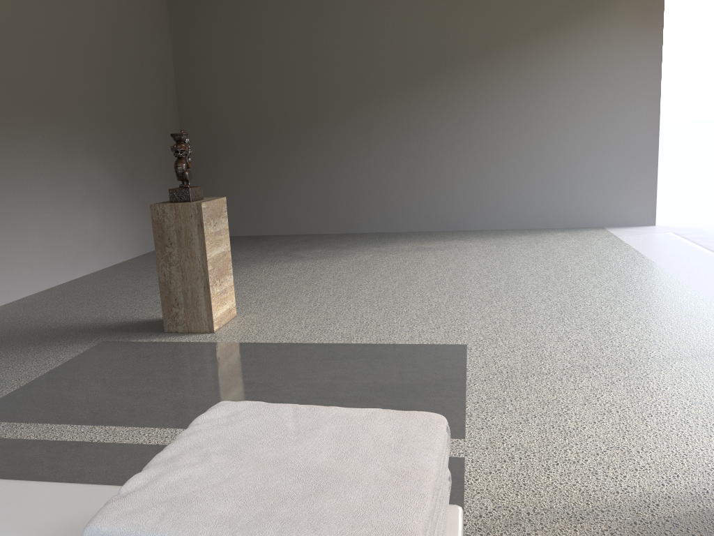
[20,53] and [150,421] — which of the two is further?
[20,53]

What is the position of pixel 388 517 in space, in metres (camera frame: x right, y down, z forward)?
(0.03, 0.23, 0.55)

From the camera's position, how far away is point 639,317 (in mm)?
3195

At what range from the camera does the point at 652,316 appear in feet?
10.5

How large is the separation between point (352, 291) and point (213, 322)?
1075mm

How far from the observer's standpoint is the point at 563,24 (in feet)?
19.4

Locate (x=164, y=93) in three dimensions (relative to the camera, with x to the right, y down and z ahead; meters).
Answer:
(-2.01, -1.76, 6.47)

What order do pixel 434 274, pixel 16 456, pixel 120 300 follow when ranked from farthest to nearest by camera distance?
pixel 434 274
pixel 120 300
pixel 16 456

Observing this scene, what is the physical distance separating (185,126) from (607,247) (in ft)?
14.8

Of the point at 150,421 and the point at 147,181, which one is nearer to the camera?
the point at 150,421

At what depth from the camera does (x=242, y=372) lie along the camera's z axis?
107 inches

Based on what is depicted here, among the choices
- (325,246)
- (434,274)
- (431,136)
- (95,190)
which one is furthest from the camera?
(431,136)

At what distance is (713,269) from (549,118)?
246cm

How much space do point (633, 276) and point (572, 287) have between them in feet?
1.72

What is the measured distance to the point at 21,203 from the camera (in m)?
4.39

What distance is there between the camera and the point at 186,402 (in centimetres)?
241

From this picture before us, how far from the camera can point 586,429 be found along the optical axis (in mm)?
2026

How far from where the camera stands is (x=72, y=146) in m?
4.96

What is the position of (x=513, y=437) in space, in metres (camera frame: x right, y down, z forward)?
(0.51, 0.57, 2.00)

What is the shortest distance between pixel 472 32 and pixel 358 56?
115 centimetres

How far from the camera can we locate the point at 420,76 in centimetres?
623

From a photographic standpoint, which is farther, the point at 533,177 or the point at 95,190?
the point at 533,177

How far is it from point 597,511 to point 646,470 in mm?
276
